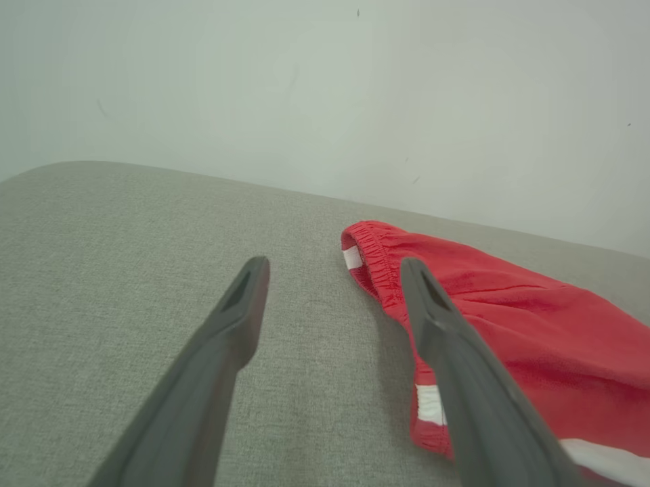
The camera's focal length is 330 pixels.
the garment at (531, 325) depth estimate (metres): 0.230
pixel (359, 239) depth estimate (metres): 0.271
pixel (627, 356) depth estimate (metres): 0.221
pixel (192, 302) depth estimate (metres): 0.235
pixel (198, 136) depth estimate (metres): 0.572
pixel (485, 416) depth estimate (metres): 0.062
